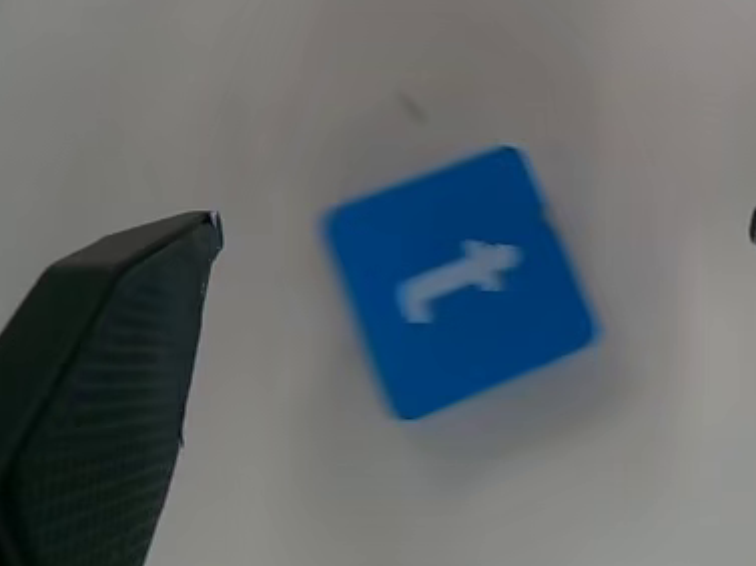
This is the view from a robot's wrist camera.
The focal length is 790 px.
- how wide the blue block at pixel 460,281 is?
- 1.2 inches, roughly.
